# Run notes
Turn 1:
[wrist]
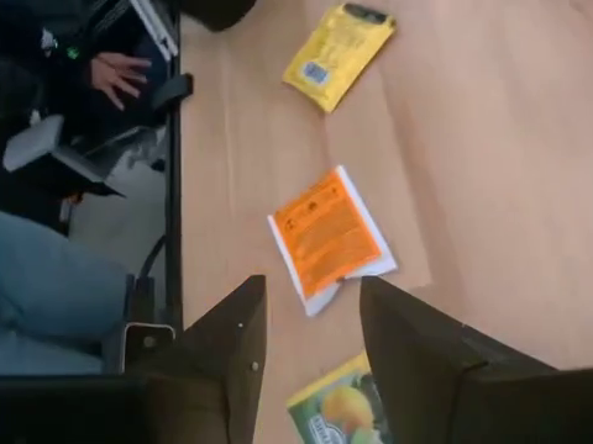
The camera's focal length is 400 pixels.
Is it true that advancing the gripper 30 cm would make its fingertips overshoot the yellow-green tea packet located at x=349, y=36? Yes.
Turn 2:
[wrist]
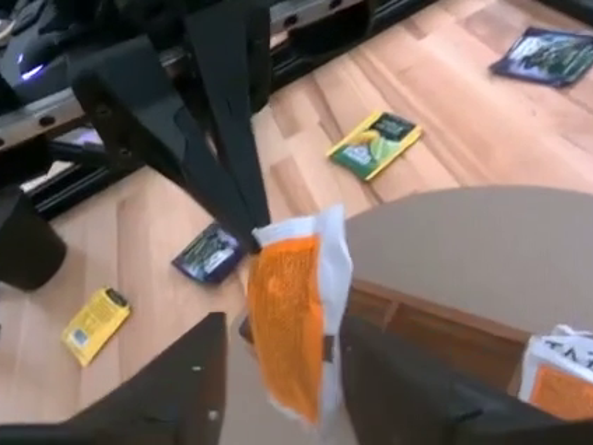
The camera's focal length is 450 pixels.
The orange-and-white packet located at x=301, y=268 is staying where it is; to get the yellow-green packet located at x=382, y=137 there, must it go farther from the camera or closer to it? Closer.
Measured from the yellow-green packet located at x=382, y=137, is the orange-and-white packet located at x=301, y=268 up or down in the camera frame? Down.
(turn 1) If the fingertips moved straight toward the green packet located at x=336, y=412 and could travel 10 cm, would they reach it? No.
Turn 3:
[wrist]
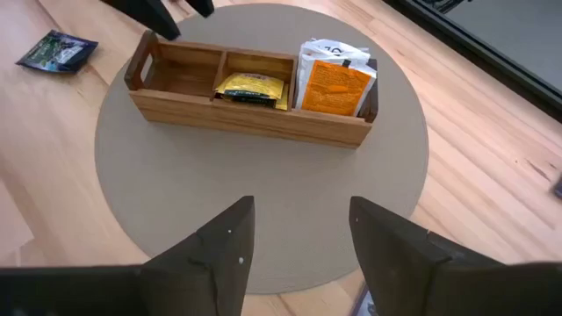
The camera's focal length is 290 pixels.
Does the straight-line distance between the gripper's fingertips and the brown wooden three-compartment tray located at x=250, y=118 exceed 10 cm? Yes.
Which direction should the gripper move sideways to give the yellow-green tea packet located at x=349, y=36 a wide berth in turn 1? Left.
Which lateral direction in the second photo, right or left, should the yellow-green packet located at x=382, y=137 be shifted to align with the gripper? Left.
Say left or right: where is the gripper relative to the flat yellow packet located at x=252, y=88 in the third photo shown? Right.
